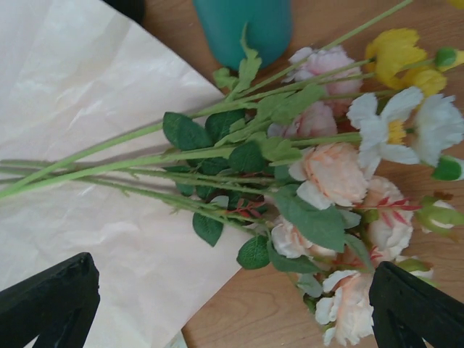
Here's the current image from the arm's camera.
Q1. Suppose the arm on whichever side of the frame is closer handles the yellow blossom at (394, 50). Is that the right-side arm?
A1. yes

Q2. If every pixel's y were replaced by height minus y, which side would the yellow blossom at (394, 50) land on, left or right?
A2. right

